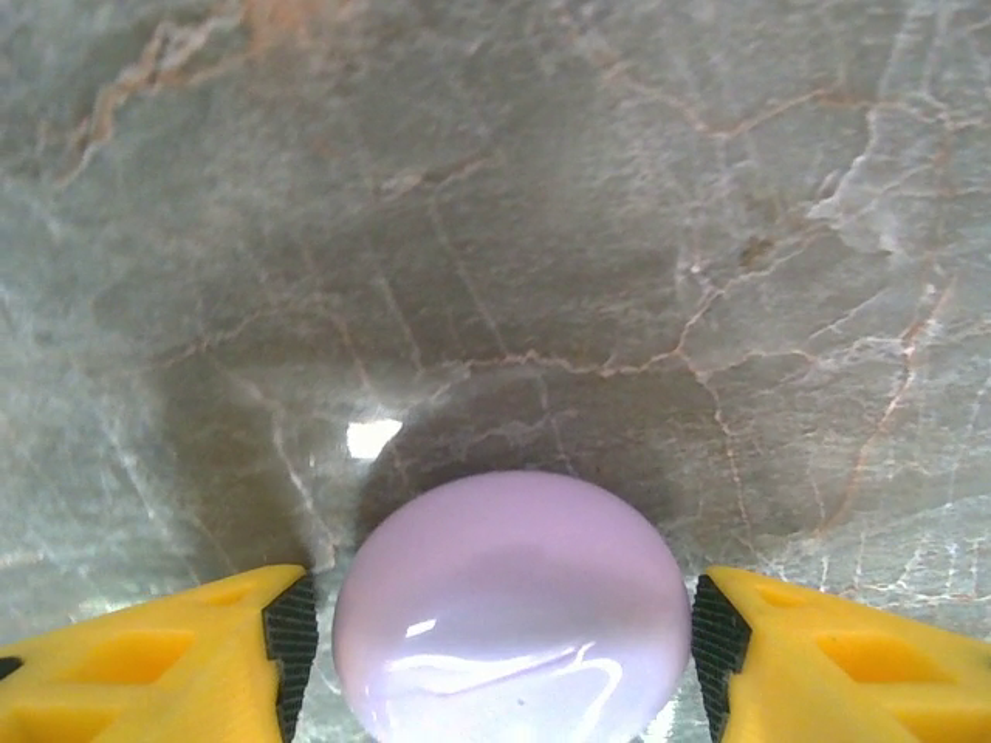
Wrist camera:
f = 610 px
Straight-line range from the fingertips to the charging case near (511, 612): 2 centimetres.
